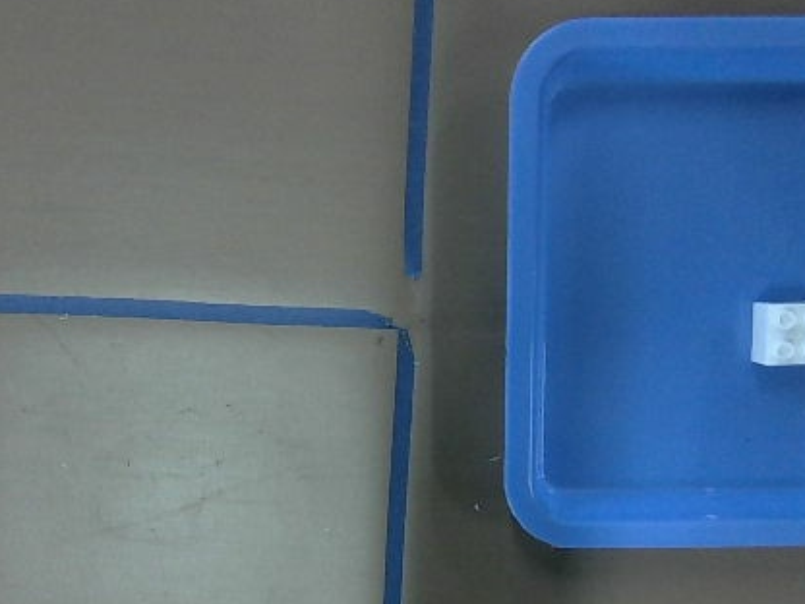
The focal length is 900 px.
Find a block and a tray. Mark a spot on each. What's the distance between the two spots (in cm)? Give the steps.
Block: pixel (788, 328), depth ~ 46.4 cm
Tray: pixel (711, 167), depth ~ 47.3 cm
Difference across the image ~ 9.3 cm
Depth difference = 47.3 - 46.4 = 0.9 cm
Straight-line distance = sqrt(difference across the image**2 + depth difference**2) = sqrt(9.3**2 + 0.9**2) = 9.3 cm
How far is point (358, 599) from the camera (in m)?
0.51
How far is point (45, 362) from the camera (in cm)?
49.1
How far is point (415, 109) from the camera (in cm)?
47.0
